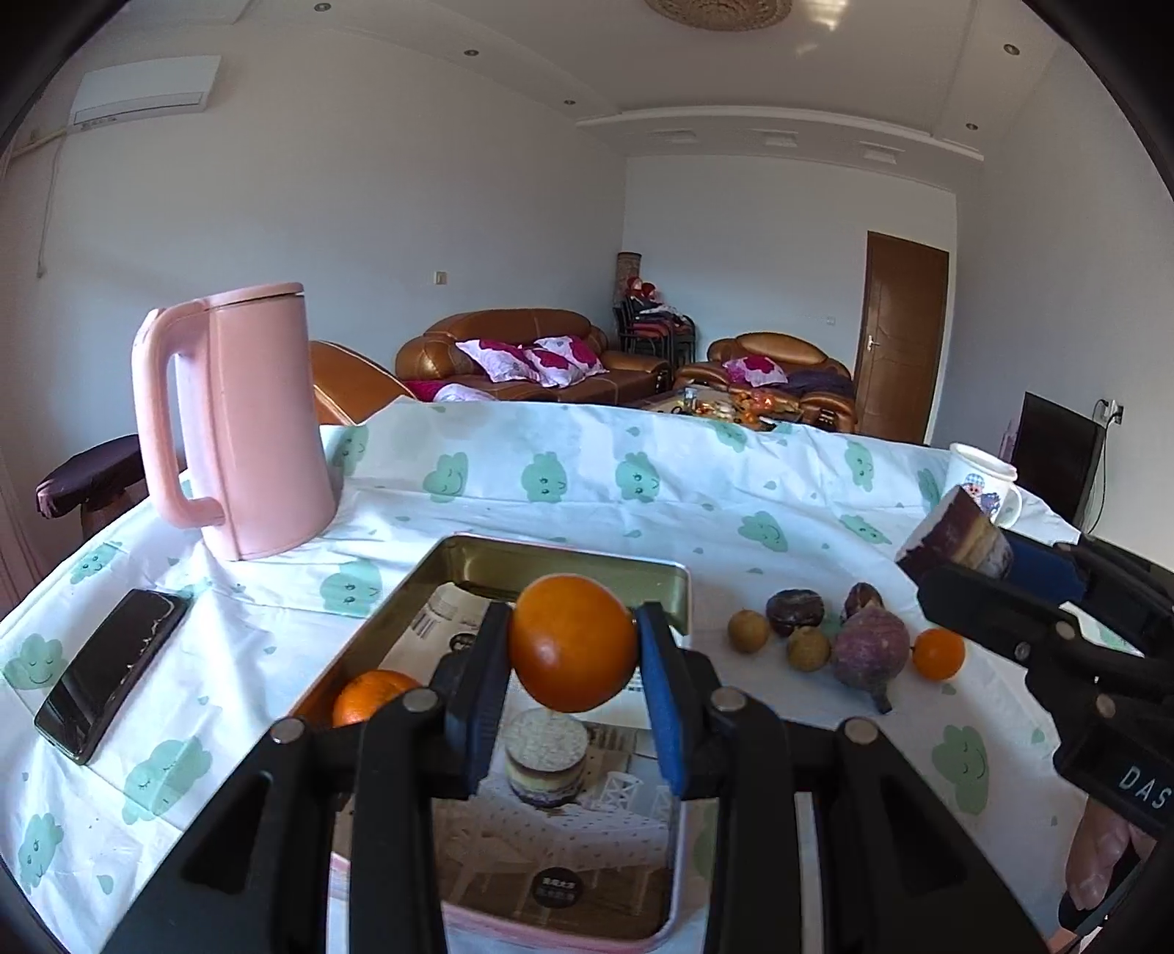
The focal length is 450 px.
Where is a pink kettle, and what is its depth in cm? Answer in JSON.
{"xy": [263, 494], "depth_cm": 29.5}
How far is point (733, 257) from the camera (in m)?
3.805
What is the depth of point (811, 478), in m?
0.454
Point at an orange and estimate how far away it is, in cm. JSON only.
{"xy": [572, 637], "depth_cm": 10.3}
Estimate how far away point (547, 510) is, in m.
0.404
